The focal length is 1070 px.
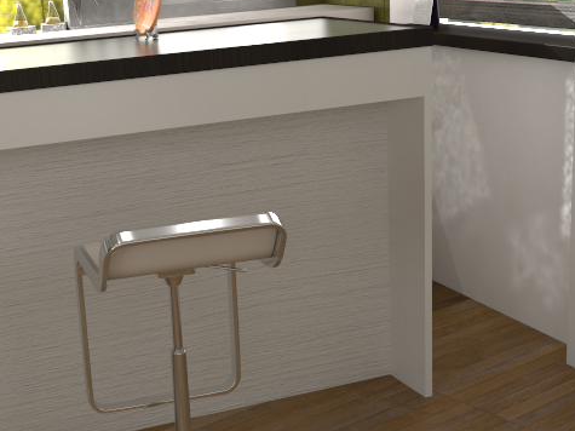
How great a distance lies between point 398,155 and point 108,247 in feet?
4.52

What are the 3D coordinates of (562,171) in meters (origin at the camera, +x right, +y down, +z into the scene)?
(0.90, -0.15, 3.67)

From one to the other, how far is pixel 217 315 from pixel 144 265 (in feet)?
3.32

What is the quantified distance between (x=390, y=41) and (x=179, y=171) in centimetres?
70

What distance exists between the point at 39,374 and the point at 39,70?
3.00 feet

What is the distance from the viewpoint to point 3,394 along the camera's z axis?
299cm

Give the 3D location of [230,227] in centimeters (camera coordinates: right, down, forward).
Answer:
(-12, 2, 222)

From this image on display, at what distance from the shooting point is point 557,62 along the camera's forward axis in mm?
3613

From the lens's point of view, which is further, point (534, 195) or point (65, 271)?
point (534, 195)

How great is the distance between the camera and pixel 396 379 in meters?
3.52

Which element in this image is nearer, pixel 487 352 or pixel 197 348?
pixel 197 348

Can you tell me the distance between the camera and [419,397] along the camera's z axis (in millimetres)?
3384

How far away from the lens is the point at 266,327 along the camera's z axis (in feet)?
10.9

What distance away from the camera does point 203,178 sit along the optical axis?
3.12 metres

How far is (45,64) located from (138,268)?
752 millimetres

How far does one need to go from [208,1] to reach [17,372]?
2.24 meters

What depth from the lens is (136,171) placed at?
3020 mm

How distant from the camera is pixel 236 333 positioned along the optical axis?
2727mm

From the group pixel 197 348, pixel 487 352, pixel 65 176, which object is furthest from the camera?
pixel 487 352

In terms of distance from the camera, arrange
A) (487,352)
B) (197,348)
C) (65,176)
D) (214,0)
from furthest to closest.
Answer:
(214,0), (487,352), (197,348), (65,176)

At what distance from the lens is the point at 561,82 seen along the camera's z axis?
3612 millimetres

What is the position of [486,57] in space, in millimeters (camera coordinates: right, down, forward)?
(706, -566, 3949)

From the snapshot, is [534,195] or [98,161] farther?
[534,195]
